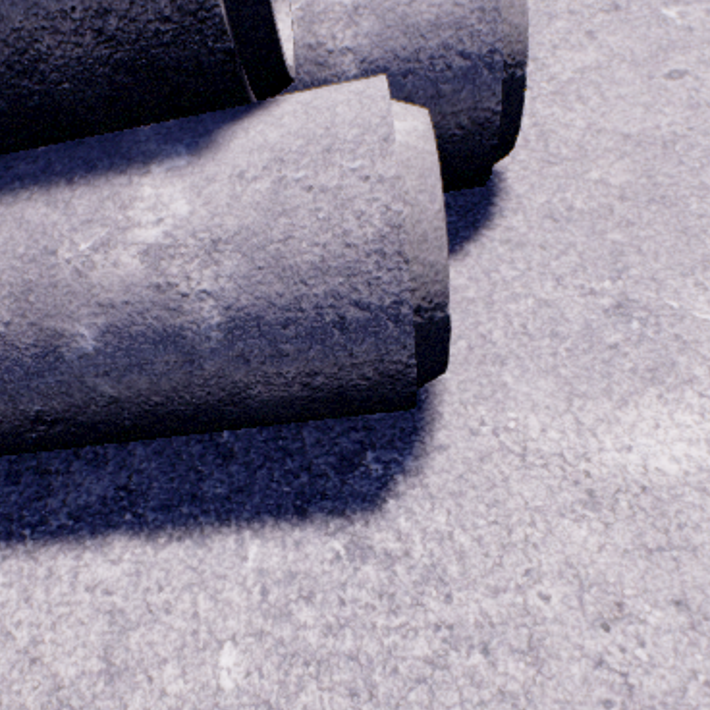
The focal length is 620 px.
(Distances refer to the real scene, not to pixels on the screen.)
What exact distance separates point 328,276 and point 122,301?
0.59 meters

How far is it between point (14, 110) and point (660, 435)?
7.35 feet

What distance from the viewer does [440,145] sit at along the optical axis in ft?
8.90

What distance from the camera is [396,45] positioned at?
2.51 metres

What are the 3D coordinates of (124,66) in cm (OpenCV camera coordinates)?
(-64, -77, 178)

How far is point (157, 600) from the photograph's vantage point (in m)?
1.90

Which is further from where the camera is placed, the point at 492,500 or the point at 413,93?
the point at 413,93

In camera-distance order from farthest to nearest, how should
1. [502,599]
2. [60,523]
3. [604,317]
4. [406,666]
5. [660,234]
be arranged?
[660,234] → [604,317] → [60,523] → [502,599] → [406,666]

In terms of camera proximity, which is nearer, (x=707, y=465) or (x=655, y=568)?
(x=655, y=568)

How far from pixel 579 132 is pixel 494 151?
75 cm

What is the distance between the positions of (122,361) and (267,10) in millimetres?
1034

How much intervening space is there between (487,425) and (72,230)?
4.86 ft

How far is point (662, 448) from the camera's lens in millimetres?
2101

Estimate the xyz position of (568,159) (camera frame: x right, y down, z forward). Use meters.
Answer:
(0.96, -0.86, 3.17)

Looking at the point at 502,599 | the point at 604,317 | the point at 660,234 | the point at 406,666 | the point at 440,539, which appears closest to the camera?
the point at 406,666

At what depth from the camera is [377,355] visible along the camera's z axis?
5.96 ft

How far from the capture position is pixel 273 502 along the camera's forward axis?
2.10 m

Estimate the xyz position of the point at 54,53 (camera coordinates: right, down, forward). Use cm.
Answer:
(-81, -79, 172)

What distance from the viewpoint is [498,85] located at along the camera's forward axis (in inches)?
101

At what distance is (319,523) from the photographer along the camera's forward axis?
2032 millimetres

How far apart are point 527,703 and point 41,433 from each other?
1727 mm

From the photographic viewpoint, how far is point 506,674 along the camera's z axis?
5.47ft

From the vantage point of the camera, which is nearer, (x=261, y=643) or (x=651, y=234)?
(x=261, y=643)
